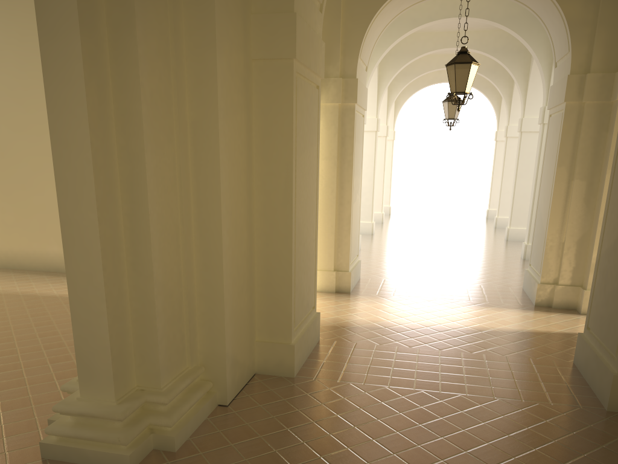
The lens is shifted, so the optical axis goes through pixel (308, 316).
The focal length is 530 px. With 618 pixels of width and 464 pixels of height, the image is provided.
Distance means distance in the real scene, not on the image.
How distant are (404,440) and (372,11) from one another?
7760 millimetres

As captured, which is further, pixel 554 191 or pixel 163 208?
pixel 554 191

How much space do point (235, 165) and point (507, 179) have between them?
18.6 m

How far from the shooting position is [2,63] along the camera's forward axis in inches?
437

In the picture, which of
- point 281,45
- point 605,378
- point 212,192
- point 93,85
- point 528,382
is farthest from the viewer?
point 528,382

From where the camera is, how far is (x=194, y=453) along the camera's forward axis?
478 centimetres

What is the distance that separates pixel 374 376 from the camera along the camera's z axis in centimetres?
657

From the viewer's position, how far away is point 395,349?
751cm

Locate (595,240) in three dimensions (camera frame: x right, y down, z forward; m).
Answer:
(4.93, -1.30, 9.09)

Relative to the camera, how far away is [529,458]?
4.78 metres

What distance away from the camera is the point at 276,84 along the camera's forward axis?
564cm

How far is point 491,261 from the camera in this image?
14310 mm

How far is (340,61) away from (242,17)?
4.75 metres

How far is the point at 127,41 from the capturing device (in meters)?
4.11

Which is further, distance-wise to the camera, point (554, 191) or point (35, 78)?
point (35, 78)

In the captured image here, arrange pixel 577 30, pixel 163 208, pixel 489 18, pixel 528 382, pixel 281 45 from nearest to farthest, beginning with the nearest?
1. pixel 163 208
2. pixel 281 45
3. pixel 528 382
4. pixel 577 30
5. pixel 489 18

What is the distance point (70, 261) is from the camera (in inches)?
172

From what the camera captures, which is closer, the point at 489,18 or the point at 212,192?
the point at 212,192

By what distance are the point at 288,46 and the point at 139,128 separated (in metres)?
2.09

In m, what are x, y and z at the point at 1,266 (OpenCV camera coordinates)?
(-7.27, -1.17, 12.49)

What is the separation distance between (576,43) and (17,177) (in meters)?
11.4

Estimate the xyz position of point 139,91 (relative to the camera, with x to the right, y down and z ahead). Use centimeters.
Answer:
(-135, -178, 420)

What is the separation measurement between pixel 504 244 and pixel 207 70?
1451 cm
